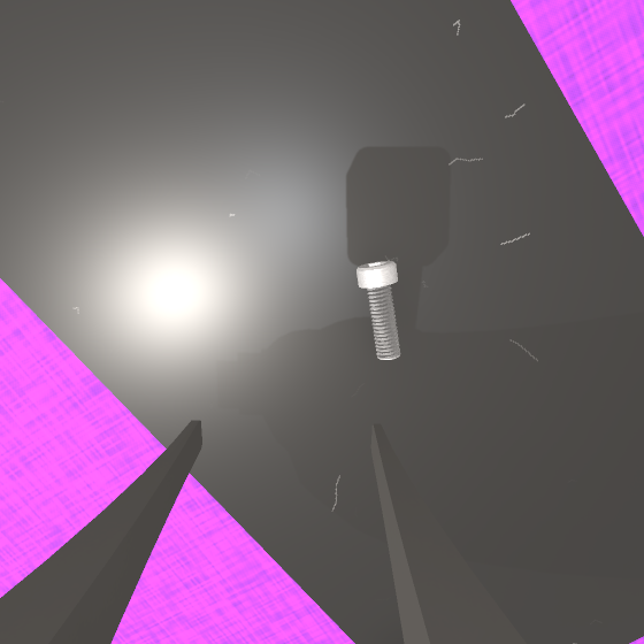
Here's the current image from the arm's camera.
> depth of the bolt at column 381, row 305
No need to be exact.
approximately 0.19 meters
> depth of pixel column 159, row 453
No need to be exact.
approximately 0.23 meters
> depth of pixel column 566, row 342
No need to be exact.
approximately 0.21 meters
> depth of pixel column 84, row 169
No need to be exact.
approximately 0.19 meters
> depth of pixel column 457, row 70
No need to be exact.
approximately 0.18 meters
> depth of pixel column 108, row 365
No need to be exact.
approximately 0.21 meters
